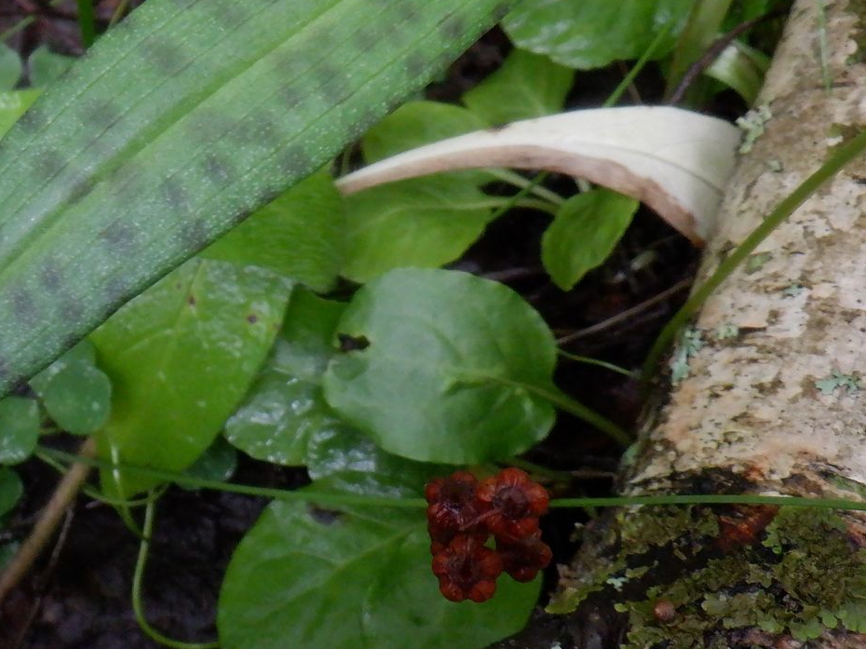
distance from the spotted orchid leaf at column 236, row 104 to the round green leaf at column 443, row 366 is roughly 0.061m
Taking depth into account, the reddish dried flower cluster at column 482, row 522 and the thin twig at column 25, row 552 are 0.083m apart.
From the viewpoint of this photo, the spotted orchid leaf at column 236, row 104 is 0.142m away.
